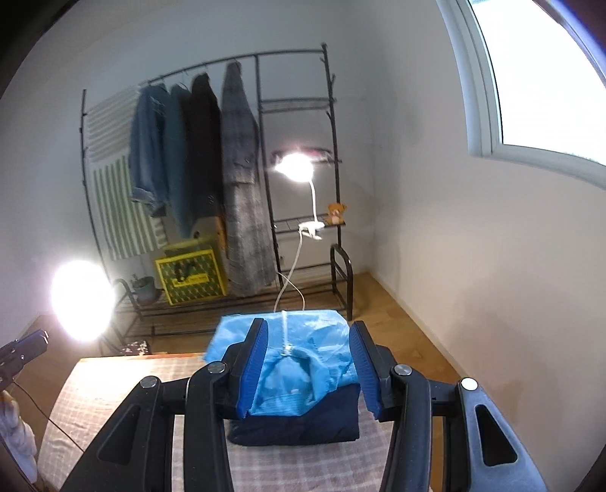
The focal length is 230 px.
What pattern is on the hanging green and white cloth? Striped
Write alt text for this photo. Robot grippers face folded clothes on a table, with a garment rack against a white wall behind.
Tell me the distance from the viewpoint to the point at (158, 410). 55 millimeters.
Which sits in front relative to the camera, the point at (135, 220) or the light blue zip garment at pixel (295, 371)? The light blue zip garment at pixel (295, 371).
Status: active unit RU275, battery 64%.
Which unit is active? Unit RU275
Distance to the folded navy garment at pixel (295, 424) exceeds distance to the point at (208, 384) by how much? 312 millimeters.
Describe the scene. Two black and blue gripper arms reach over a cloth-covered table holding a light blue garment and a folded navy one. Behind it, clothes hang on a black metal rack with shelves, next to a yellow and green bag. Two bright lamps are on, and there is a window at the upper right.
